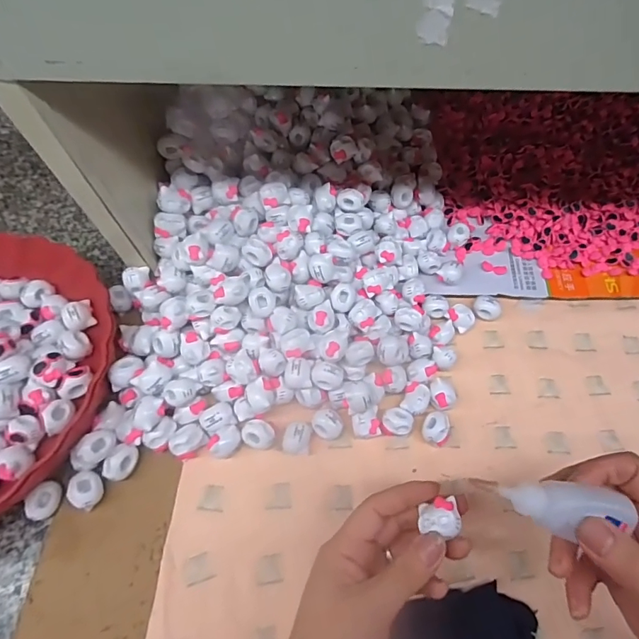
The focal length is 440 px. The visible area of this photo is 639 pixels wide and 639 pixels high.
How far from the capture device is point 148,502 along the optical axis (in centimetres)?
36.5

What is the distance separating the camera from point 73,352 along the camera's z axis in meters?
0.404

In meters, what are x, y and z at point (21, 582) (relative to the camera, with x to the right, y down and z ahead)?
(-0.196, 0.176, 0.355)

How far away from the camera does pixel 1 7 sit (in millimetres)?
225

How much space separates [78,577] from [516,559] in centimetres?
30.5

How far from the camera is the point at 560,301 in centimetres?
39.4

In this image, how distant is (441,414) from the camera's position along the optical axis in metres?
0.352

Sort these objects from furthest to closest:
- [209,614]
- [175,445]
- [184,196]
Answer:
1. [184,196]
2. [175,445]
3. [209,614]

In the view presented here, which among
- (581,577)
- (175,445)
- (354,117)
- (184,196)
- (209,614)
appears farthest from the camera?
(354,117)

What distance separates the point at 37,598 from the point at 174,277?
23.5 cm

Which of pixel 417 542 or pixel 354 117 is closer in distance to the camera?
pixel 417 542

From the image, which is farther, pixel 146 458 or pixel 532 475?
pixel 146 458

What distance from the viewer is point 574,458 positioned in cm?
33.7

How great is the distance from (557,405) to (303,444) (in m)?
0.216

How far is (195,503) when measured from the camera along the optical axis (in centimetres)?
35.9

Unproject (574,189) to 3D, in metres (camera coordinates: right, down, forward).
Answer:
(0.277, -0.142, 0.434)

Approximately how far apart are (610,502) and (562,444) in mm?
133

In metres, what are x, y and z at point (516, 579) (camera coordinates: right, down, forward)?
(0.143, 0.186, 0.314)

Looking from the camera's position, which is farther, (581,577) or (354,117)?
(354,117)

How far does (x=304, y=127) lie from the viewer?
442 mm

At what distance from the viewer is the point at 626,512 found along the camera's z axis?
21.7 cm

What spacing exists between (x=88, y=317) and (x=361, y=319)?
9.25 inches

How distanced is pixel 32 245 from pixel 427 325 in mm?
350
